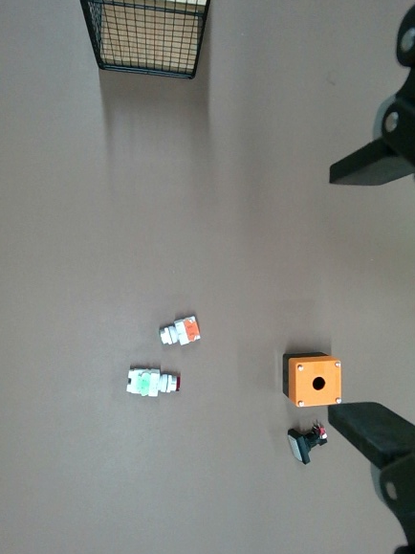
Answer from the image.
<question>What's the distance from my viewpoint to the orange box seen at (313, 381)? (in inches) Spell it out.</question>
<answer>Twenty-four inches.</answer>
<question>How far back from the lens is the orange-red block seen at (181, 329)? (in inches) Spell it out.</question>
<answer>Twenty-three inches.</answer>
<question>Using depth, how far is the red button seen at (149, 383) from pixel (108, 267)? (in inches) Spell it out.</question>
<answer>Eight inches.</answer>
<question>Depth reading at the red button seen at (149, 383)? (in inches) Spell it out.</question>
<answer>Twenty-three inches.</answer>
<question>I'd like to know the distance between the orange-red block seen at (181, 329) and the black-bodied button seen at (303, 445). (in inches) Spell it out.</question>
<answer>Eleven inches.</answer>
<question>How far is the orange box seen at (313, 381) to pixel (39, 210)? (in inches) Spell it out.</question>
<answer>Twenty inches.</answer>
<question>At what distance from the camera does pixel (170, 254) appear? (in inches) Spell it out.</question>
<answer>Twenty-four inches.</answer>
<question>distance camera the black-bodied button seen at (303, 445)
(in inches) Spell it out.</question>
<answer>Twenty-five inches.</answer>
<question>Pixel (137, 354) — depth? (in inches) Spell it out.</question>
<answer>Twenty-four inches.</answer>
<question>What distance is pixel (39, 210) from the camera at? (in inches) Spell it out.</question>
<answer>Twenty-three inches.</answer>
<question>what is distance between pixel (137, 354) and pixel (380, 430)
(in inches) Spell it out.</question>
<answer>Twenty-one inches.</answer>
